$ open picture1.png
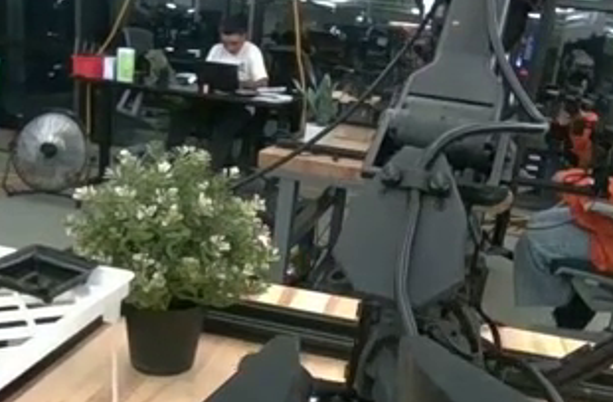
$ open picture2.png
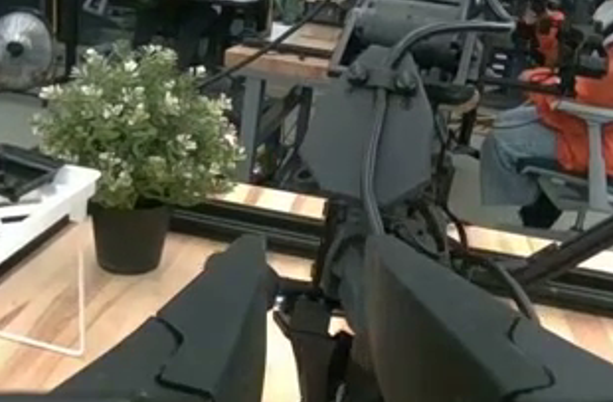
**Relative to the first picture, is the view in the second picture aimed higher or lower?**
lower

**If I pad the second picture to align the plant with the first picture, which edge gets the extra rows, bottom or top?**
top

